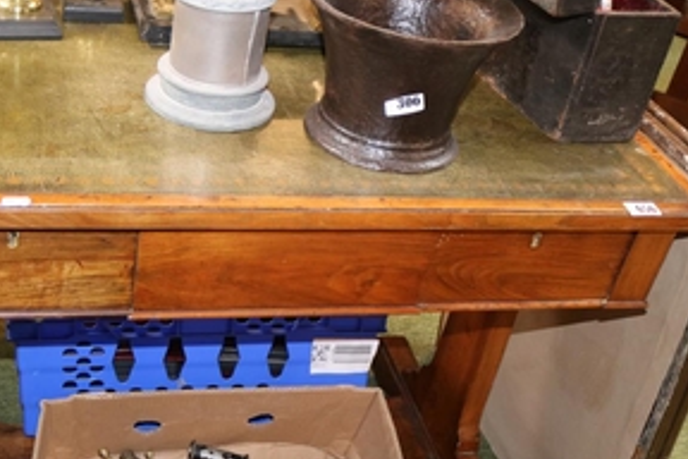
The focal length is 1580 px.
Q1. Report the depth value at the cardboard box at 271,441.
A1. 2.27 m

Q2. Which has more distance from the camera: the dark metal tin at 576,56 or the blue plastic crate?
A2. The blue plastic crate

